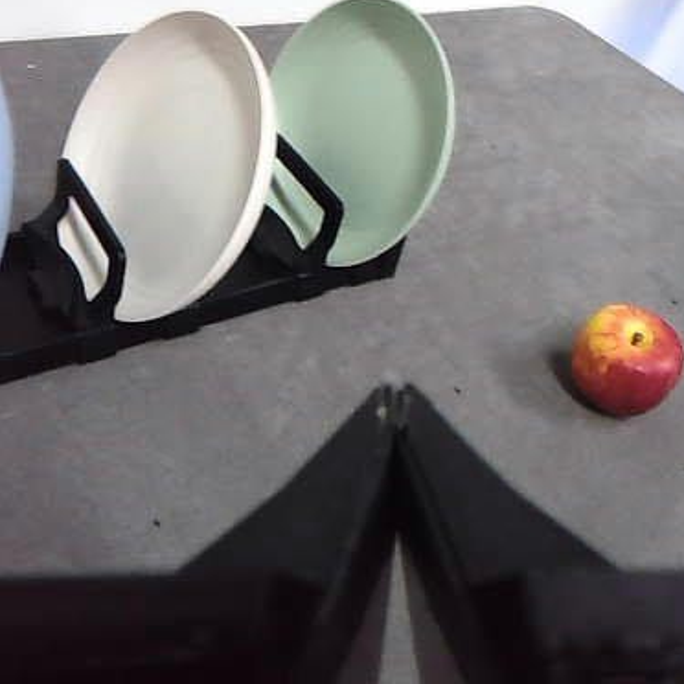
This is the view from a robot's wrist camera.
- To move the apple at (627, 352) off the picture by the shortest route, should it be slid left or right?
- Right
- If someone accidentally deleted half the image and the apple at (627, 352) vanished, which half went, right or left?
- Right
